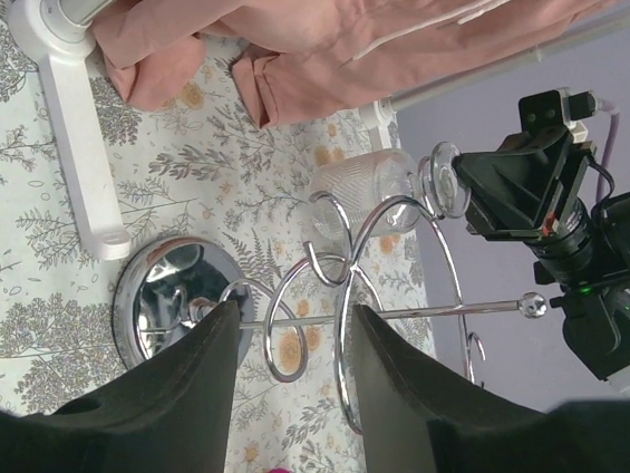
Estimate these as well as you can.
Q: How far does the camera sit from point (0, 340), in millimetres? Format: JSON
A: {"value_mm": 318}
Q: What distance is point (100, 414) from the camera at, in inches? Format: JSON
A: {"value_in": 2.5}
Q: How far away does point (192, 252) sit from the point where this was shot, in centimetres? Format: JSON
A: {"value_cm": 44.0}
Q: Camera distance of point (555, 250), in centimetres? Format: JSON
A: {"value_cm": 41.5}
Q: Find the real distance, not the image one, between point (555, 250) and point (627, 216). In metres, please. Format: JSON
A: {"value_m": 0.059}
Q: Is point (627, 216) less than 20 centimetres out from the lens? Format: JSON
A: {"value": false}
